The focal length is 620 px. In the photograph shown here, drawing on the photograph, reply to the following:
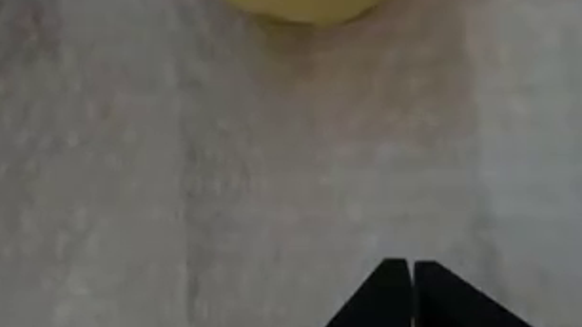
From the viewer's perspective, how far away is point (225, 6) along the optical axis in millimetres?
197

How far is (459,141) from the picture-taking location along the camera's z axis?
0.163 meters

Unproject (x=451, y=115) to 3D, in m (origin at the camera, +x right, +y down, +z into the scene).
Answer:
(0.044, -0.013, 0.165)

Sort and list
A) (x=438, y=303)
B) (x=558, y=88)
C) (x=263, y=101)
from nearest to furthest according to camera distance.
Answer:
1. (x=438, y=303)
2. (x=558, y=88)
3. (x=263, y=101)

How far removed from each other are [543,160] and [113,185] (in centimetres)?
12.6

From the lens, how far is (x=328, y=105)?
0.583 feet

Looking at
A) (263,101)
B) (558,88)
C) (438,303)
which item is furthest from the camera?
(263,101)

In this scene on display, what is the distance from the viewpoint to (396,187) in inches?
6.52

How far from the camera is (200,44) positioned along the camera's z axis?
0.196m

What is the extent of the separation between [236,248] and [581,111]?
10.1 cm

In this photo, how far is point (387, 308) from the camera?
0.267ft

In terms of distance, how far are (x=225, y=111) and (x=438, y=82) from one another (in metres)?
0.064

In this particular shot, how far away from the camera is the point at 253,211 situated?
17.7 cm

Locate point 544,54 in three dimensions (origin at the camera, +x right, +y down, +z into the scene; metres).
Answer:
(0.069, -0.030, 0.161)

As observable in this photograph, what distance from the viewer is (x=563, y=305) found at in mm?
145

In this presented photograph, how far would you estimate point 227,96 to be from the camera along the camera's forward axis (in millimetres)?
189

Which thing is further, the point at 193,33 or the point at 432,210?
the point at 193,33

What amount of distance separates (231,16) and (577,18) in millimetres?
102

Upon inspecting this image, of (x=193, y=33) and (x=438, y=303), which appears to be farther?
(x=193, y=33)

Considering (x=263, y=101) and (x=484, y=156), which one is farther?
(x=263, y=101)

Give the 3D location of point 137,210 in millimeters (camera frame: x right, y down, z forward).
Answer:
(-45, 14, 189)

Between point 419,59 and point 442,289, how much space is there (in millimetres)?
97

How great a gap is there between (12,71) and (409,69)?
135mm
